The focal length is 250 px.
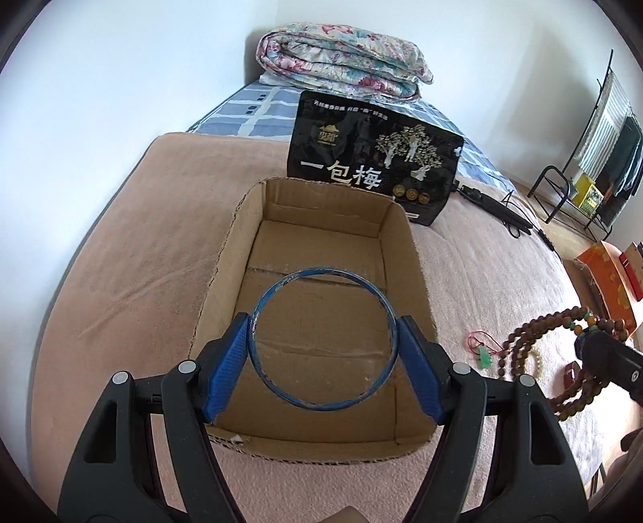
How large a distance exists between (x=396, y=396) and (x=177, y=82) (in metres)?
0.662

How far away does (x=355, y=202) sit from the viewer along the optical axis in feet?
0.939

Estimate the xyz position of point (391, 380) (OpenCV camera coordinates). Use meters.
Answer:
(0.062, 0.114, 0.198)

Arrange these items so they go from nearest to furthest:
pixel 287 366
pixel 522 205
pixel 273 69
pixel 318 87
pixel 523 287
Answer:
pixel 287 366
pixel 523 287
pixel 522 205
pixel 273 69
pixel 318 87

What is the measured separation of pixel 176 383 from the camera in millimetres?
63

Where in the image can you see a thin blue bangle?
[322,272]

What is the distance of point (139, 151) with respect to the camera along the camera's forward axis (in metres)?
0.338

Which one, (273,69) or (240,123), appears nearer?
(240,123)

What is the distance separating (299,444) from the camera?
0.146 metres

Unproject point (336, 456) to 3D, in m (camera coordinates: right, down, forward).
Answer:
(0.009, 0.127, 0.118)

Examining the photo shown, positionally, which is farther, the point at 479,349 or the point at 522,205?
the point at 522,205

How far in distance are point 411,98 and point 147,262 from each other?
1123 mm

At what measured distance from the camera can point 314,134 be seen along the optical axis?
0.962ft

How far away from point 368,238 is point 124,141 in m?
0.427

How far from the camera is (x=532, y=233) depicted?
44.8cm

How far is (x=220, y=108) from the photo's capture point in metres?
0.607

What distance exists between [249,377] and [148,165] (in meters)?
0.385

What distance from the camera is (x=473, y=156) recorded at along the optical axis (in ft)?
2.408
